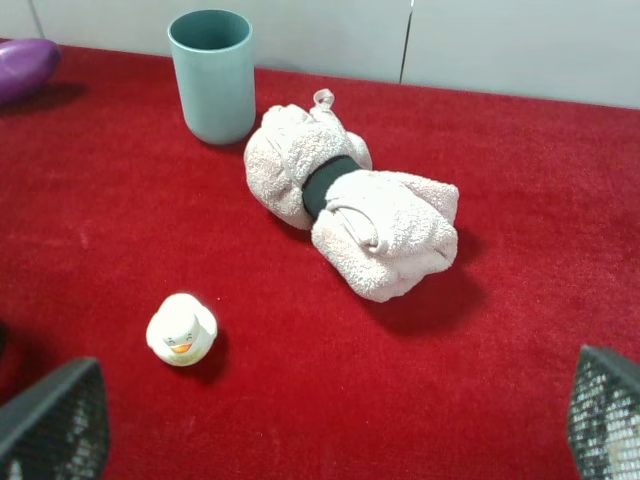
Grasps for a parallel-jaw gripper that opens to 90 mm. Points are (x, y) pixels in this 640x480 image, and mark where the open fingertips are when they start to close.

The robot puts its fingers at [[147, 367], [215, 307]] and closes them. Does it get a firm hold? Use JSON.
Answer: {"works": true}

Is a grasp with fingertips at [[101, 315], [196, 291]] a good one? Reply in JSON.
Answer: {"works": false, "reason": "slips"}

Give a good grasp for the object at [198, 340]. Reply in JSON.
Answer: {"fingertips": [[134, 350], [231, 323]]}

